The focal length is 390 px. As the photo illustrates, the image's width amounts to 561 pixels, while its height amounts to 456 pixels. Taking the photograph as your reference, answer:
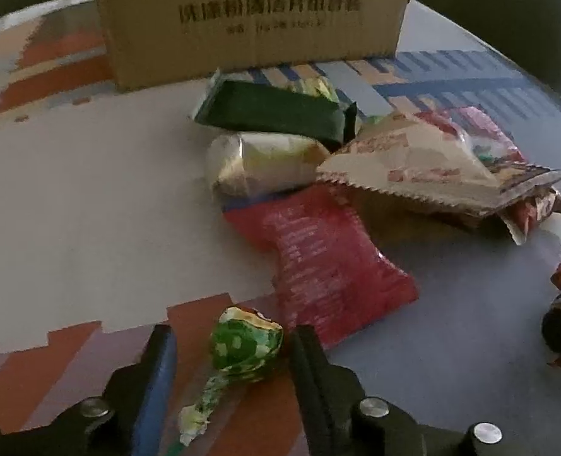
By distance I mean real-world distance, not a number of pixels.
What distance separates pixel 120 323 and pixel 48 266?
0.050 meters

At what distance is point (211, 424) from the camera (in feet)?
0.387

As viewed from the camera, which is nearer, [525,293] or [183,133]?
[525,293]

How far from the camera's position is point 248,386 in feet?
0.419

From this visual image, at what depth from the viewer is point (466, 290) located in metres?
0.157

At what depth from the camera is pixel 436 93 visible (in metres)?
0.268

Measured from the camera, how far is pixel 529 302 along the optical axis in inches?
6.02

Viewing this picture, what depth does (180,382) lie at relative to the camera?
127mm

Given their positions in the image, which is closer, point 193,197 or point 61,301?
point 61,301

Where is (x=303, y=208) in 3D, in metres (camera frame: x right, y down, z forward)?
(0.009, -0.007, 0.143)

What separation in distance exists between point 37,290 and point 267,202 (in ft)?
0.361

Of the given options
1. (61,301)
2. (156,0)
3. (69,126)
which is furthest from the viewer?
(69,126)

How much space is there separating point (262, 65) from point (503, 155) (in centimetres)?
18.1

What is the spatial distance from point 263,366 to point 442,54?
0.334 m

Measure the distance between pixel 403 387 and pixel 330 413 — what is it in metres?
0.064

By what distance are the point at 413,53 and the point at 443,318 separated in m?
0.264

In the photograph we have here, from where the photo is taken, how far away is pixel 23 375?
121 millimetres

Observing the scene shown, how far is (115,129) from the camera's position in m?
0.224

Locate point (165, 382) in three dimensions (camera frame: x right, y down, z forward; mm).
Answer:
(-30, 42, 95)

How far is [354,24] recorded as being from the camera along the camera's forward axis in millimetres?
267

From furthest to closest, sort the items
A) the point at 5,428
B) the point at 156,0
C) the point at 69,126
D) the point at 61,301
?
the point at 69,126, the point at 156,0, the point at 61,301, the point at 5,428

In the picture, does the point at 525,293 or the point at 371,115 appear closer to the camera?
the point at 525,293

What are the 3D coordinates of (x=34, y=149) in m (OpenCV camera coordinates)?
(-0.159, -0.053, 0.213)
